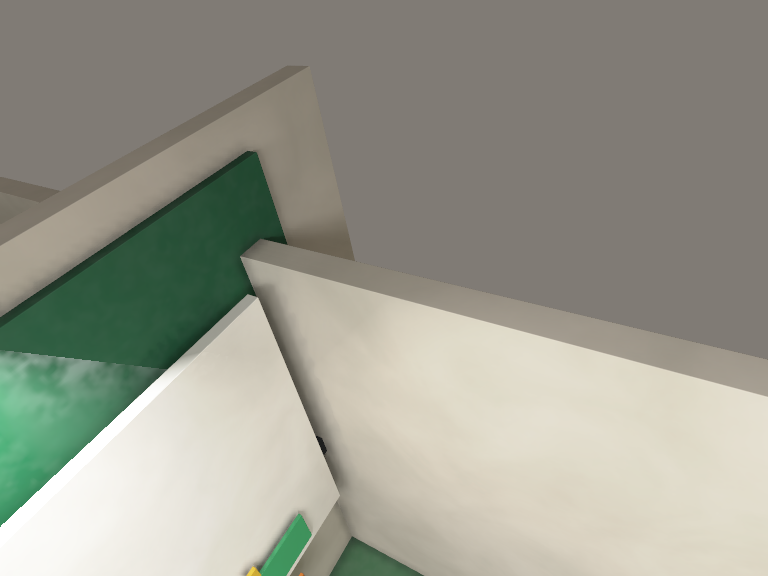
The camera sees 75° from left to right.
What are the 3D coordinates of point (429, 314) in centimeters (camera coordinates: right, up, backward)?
(9.1, -5.3, -100.1)

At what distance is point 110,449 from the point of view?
919 mm

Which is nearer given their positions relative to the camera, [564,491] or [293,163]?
[564,491]

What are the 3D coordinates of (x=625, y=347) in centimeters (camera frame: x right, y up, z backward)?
(40.7, -10.0, -83.9)

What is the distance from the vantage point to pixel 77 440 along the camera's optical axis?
0.964 m

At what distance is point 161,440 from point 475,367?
66.1cm

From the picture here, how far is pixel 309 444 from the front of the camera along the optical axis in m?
1.519

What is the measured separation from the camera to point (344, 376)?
4.410 feet

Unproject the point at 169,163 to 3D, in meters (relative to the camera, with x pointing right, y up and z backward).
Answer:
(-0.446, 0.259, -1.035)

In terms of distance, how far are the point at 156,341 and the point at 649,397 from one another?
0.969m

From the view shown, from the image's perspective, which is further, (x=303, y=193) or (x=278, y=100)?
(x=303, y=193)

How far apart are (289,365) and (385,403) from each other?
32.9cm

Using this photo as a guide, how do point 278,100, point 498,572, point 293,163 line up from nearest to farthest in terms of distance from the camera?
point 278,100, point 293,163, point 498,572

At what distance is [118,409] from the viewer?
1.027 metres

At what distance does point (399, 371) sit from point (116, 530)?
65.9 cm

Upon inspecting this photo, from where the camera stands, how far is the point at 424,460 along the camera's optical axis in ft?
4.654

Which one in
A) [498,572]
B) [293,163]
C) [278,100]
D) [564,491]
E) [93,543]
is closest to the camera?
[93,543]

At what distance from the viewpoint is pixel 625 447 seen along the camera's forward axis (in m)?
0.956

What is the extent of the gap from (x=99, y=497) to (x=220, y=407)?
29.3 centimetres

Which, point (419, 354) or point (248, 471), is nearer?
point (419, 354)

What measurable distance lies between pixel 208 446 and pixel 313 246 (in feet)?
2.132

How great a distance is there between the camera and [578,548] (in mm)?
1291

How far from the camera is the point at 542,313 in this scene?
0.927 metres
